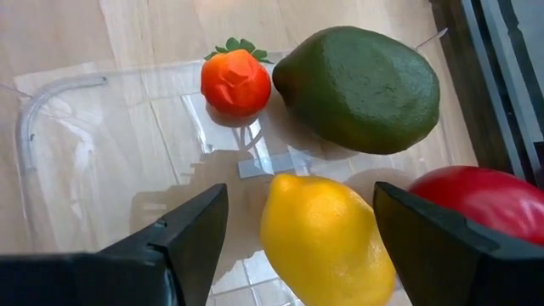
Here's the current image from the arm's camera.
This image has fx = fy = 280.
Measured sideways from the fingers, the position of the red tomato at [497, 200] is 69 mm right.
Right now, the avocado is 54 mm from the gripper tips.
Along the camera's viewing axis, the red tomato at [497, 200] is 95 mm out.
